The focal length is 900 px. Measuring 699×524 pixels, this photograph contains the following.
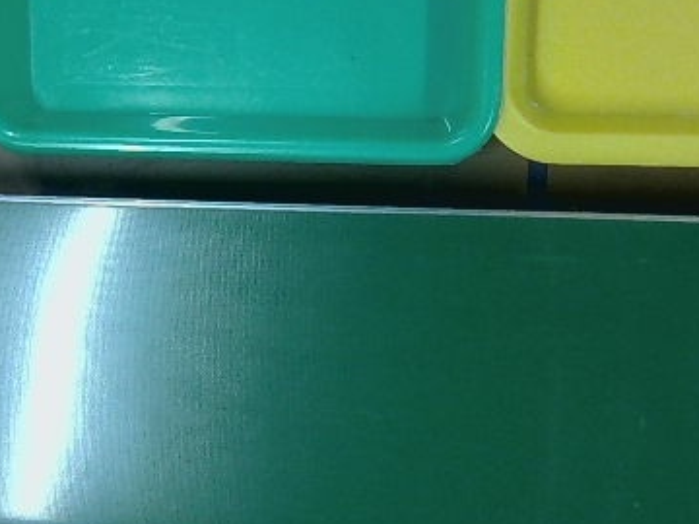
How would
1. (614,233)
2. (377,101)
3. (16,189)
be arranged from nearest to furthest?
(614,233) → (377,101) → (16,189)

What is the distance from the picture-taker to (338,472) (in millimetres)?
399

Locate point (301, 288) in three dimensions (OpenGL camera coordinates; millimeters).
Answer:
(-20, -11, -387)

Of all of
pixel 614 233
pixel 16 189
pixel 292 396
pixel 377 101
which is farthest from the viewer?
pixel 16 189

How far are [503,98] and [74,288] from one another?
0.681 ft

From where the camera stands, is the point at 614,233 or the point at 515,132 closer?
the point at 614,233

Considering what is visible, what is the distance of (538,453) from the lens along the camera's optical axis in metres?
0.389

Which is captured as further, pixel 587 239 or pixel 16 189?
pixel 16 189

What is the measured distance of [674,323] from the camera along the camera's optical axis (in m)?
0.375

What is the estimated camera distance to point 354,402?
0.393m

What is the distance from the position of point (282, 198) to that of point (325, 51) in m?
0.075

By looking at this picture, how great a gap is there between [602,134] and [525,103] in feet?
0.126

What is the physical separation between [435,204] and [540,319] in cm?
9.2

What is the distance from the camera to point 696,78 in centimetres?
42.4

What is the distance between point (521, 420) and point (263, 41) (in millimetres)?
215

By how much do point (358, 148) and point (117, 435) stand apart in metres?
0.168

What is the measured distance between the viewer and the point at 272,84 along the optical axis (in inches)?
17.29

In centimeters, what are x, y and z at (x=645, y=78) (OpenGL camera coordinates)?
(14.1, 8.7, -42.6)

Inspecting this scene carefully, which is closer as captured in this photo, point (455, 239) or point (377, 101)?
point (455, 239)

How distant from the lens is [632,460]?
1.265 feet

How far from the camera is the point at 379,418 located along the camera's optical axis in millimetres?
393

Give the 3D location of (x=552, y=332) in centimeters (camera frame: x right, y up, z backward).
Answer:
(8.6, -3.0, -38.0)

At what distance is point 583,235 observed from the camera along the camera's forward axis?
0.372 m
